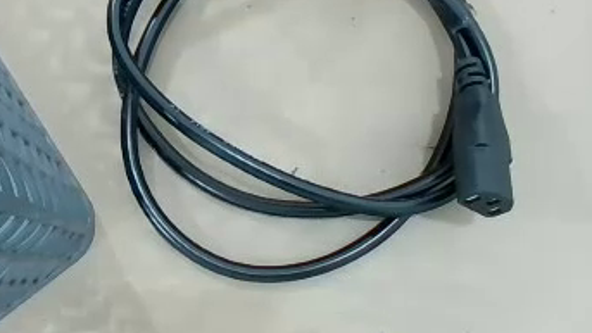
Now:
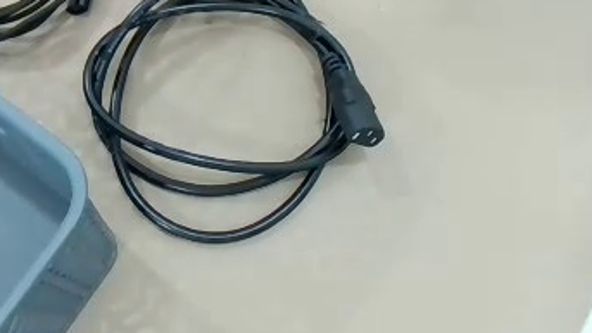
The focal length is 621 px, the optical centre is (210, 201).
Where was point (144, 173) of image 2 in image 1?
[159, 146]
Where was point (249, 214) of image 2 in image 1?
[285, 249]
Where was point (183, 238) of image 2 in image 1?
[183, 255]
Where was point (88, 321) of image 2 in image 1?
[28, 320]
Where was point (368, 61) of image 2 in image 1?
[522, 87]
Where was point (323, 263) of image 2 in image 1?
out of view
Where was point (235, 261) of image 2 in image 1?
[244, 306]
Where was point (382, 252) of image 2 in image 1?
out of view
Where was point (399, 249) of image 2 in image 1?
out of view
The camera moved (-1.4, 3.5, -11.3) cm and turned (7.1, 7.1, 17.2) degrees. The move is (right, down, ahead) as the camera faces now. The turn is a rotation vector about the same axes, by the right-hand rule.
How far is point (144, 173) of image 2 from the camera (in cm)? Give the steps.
Same point in image 1: (159, 146)
Lens distortion: small
Without the rotation = (159, 146) rotated by (-7.1, -7.1, -17.2) degrees = (79, 251)
Shift in y = 251 − 173 = 78 px
Pixels from centre = 251 − 201 = 50 px
Depth = (focal length × move down − pixels from centre × move ahead) / shift = (621 × 3.5 − 50 × (-11.3)) / 78 = (2173.5 − (-565)) / 78 = 2738.5 / 78 = 35.1 cm
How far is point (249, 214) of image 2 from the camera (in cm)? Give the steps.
Same point in image 1: (285, 249)
Lens distortion: small
Without the rotation = (285, 249) rotated by (-7.1, -7.1, -17.2) degrees = (232, 313)
Shift in y = 313 − 214 = 99 px
Pixels from centre = 313 − 201 = 112 px
Depth = (focal length × move down − pixels from centre × move ahead) / shift = (621 × 3.5 − 112 × (-11.3)) / 99 = (2173.5 − (-1265.6)) / 99 = 3439.1 / 99 = 34.7 cm
